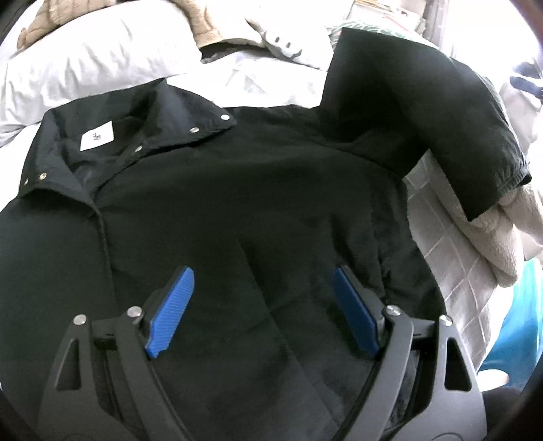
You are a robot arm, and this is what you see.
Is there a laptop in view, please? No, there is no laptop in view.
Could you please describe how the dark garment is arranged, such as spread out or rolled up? The dark garment is spread out, with one sleeve bent over at the upper right.
closer to camera: the white label seen at (x=97, y=136) or pixel (x=262, y=58)? the white label seen at (x=97, y=136)
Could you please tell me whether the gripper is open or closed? It is open.
Pixel (x=231, y=174) is how far from the camera? Roughly 0.236 m from the viewpoint.
Is the black jacket seen at (x=258, y=190) out past 0.1 m from the camera? yes
